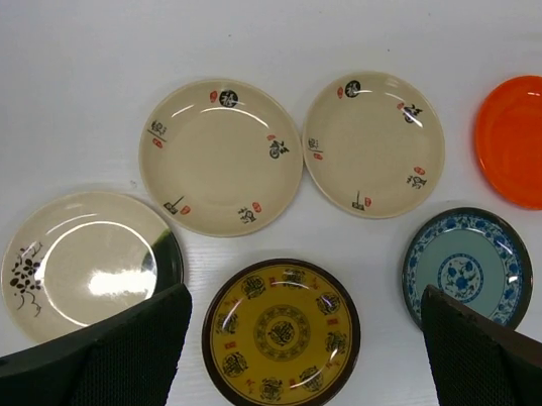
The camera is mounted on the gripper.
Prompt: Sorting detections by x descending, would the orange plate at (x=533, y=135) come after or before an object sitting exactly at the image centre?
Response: before

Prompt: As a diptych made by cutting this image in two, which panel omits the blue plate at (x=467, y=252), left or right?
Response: left

